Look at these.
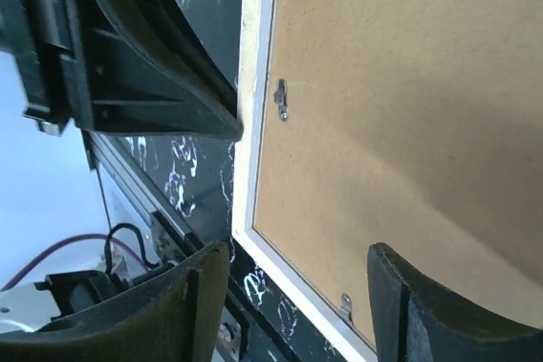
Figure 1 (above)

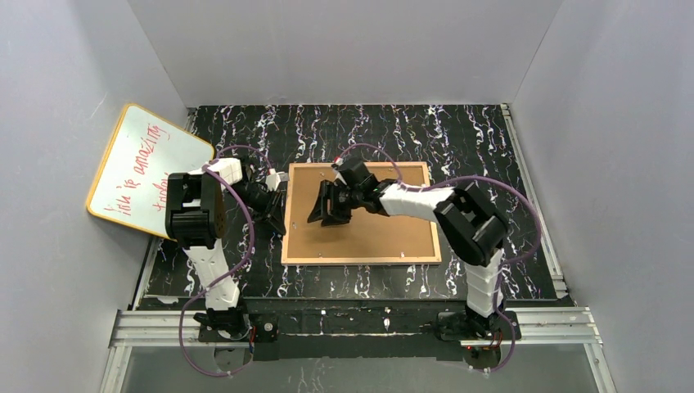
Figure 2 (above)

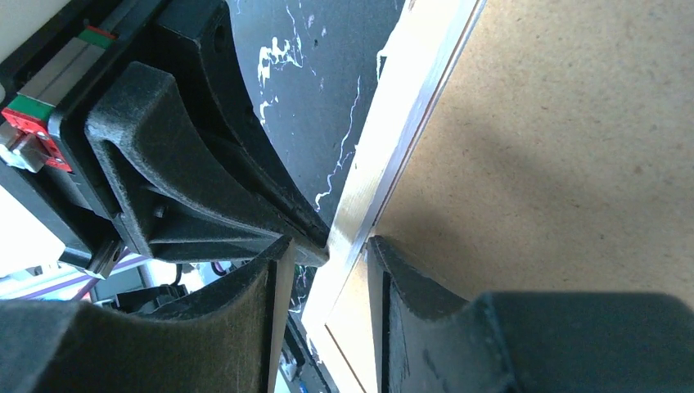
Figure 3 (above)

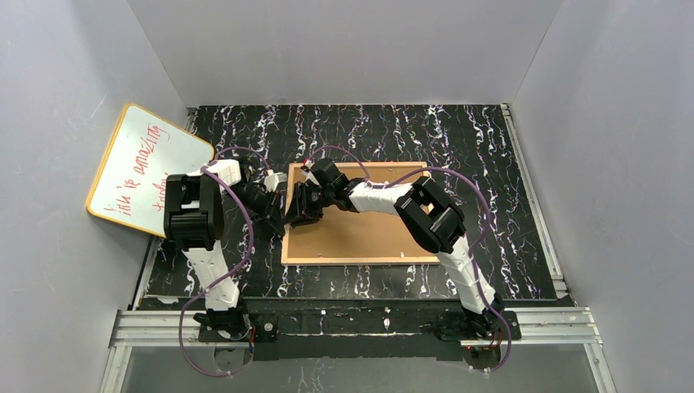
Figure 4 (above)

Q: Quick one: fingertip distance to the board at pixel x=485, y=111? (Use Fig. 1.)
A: About 8.4 centimeters from the board at pixel x=485, y=111.
